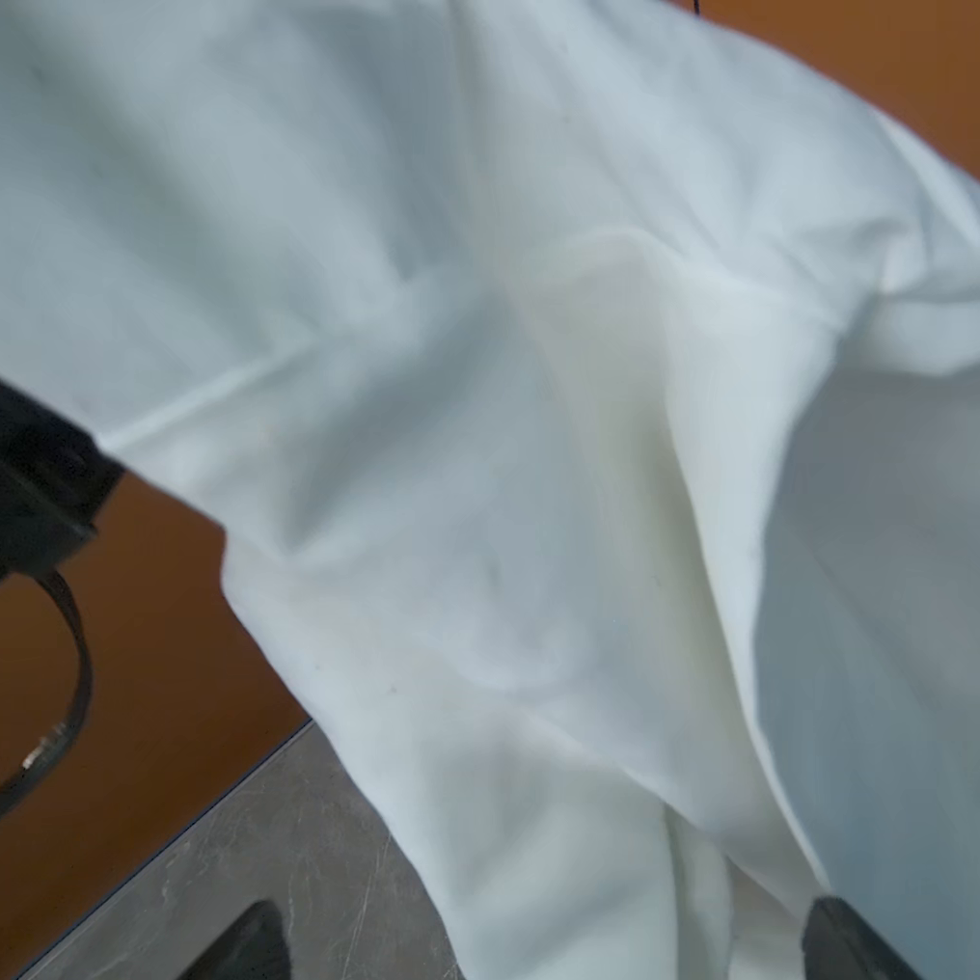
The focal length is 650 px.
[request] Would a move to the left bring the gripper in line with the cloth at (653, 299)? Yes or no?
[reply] No.
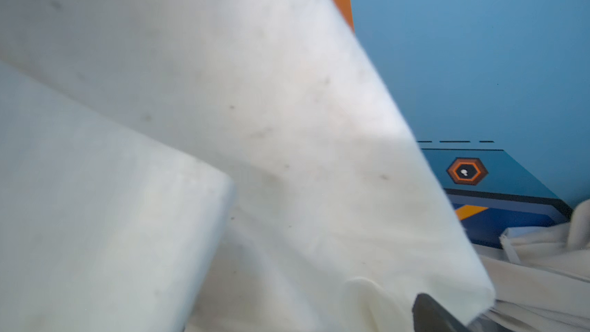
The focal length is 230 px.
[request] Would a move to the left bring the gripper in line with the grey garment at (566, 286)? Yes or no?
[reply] No.
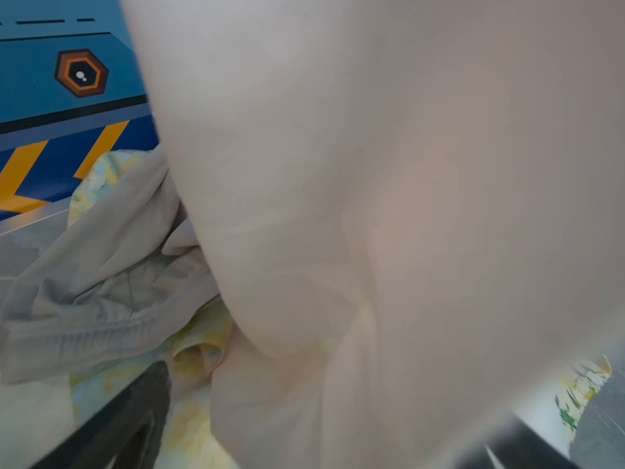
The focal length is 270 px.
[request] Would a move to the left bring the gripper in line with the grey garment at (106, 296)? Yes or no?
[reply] Yes.
